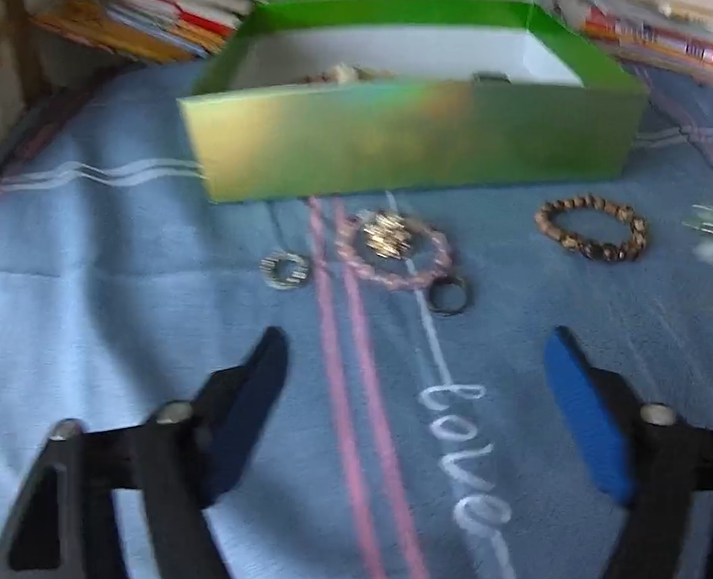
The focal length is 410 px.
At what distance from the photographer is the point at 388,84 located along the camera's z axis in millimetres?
183

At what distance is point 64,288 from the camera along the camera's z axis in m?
0.207

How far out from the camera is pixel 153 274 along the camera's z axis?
0.213 metres

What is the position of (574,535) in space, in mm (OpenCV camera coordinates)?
(78, 100, 123)

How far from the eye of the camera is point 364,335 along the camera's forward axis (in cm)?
18.7

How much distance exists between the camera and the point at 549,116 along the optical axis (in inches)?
7.74

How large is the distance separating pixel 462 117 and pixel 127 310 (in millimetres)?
207

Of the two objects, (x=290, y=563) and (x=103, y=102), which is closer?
(x=290, y=563)

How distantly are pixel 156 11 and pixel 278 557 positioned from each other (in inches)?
18.96

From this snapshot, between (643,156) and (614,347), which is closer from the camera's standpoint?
(614,347)

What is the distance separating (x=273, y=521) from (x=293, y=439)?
36 millimetres

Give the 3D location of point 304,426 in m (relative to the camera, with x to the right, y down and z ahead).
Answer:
(-0.022, 0.057, 0.163)

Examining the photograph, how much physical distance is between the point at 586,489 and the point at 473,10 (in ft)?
1.278

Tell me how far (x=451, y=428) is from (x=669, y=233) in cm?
19.0

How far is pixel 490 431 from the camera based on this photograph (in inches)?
6.11

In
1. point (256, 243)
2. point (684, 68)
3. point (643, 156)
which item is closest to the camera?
point (256, 243)

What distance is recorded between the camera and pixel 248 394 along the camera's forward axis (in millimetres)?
91

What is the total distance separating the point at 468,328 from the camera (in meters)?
0.185

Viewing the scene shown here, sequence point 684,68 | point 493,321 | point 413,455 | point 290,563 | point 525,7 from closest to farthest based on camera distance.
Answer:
point 290,563, point 413,455, point 493,321, point 525,7, point 684,68

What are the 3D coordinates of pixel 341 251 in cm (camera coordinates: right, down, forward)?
(-0.8, -1.9, 21.5)

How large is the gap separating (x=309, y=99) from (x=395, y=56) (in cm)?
19.1

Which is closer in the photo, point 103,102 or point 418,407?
point 418,407

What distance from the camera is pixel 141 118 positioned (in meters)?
0.319
